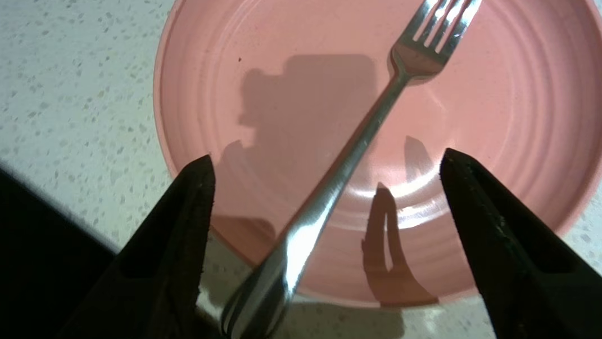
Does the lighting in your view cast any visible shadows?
Yes, several dark shadows

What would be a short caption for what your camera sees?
Silver fork across a pink plate

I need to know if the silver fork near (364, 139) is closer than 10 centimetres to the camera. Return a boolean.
False

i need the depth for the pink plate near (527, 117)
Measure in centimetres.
16.9

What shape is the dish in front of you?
It is round with a raised rim.

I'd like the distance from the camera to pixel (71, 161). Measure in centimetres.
18.3

